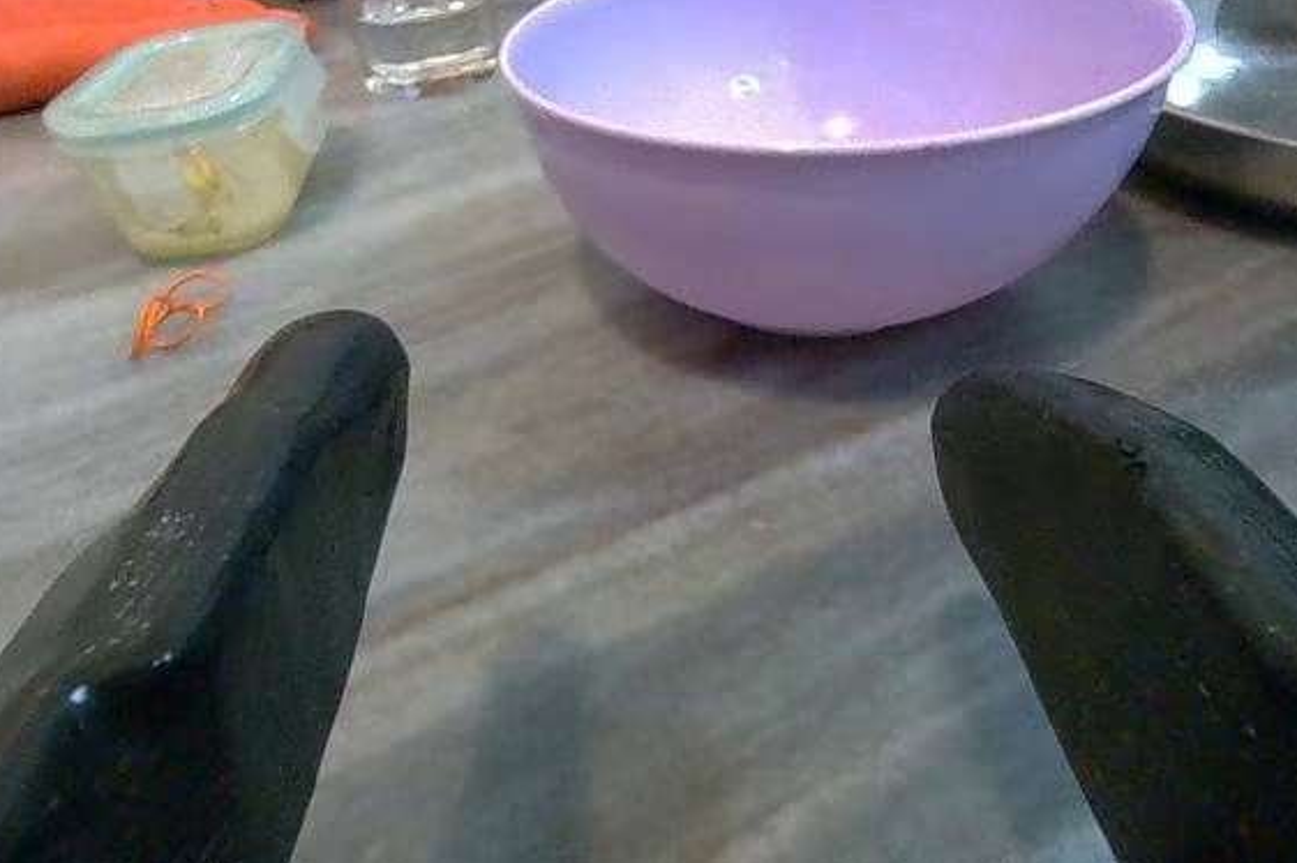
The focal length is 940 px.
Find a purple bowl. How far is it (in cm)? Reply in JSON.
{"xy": [841, 114], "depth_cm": 26.1}
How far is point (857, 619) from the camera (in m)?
0.153
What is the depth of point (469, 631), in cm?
15.8
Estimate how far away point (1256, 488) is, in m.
0.070
